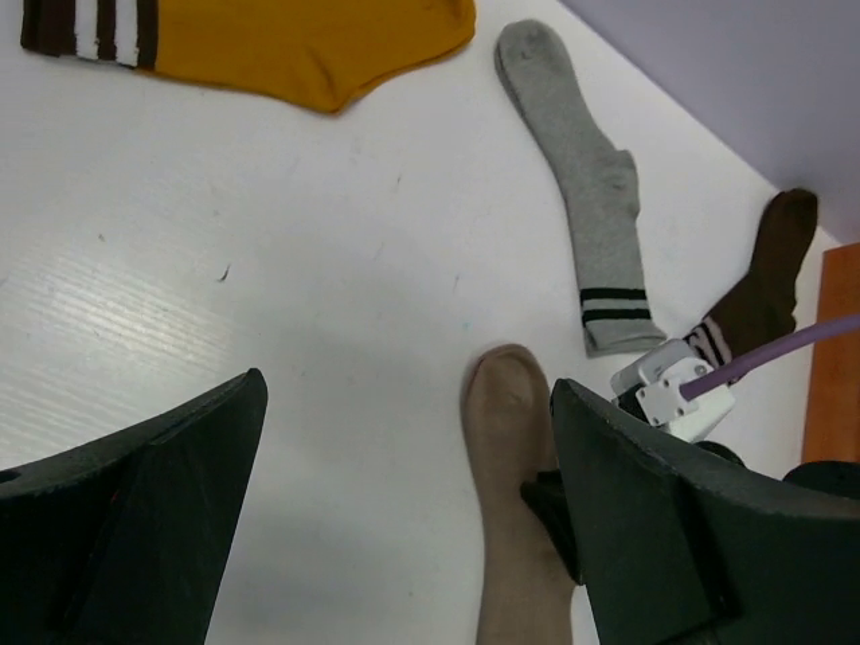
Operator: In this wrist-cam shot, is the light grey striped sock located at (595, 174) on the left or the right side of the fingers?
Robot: Right.
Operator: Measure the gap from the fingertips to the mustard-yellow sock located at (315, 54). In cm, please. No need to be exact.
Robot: 31 centimetres.
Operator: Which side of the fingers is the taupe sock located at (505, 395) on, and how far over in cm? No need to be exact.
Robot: 6 centimetres right.
